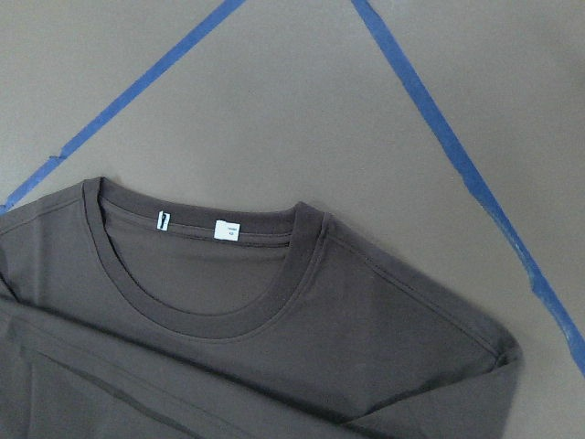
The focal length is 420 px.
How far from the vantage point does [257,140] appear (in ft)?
0.955

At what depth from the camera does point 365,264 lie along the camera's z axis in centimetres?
27.1

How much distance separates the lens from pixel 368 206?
0.881ft

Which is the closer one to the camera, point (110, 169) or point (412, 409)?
point (412, 409)

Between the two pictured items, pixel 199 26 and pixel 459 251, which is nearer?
pixel 459 251

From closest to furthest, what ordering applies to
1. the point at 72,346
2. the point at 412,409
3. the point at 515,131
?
the point at 515,131 < the point at 412,409 < the point at 72,346

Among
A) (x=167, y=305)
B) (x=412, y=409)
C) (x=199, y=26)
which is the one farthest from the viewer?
(x=167, y=305)

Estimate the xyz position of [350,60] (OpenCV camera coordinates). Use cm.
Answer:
(3.6, -9.9, 26.7)

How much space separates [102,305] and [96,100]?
164 mm

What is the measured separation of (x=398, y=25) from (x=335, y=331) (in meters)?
0.197

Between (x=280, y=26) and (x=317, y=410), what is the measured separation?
26.0cm

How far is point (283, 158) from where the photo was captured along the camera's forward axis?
11.24 inches

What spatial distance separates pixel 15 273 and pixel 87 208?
0.340 feet

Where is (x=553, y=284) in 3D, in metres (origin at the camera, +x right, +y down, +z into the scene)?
(0.146, 0.037, 0.237)

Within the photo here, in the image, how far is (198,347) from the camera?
31.5 cm

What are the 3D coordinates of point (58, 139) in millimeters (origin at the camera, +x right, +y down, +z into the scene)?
(-193, -65, 347)

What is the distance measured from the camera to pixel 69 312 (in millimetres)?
355

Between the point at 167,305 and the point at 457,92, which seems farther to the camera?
the point at 167,305

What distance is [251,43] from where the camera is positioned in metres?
0.288

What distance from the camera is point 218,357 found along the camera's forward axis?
310 mm

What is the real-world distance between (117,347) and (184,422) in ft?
0.260

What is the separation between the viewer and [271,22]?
0.927 feet

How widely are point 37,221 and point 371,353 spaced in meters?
0.294
